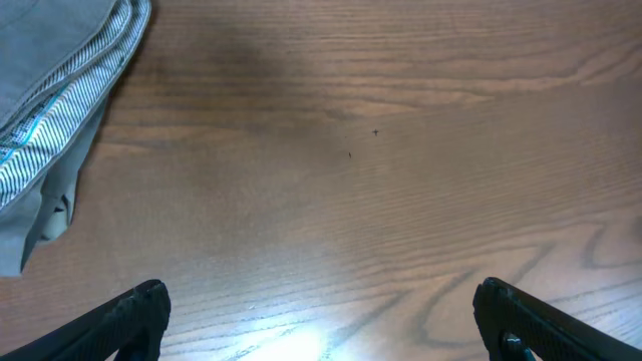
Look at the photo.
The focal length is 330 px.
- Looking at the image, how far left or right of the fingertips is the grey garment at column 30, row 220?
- 17.9 centimeters to the left
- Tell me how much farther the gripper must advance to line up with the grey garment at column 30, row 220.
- 9.5 centimeters
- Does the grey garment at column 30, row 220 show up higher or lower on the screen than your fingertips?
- higher
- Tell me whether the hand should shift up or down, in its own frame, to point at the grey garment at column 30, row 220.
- down
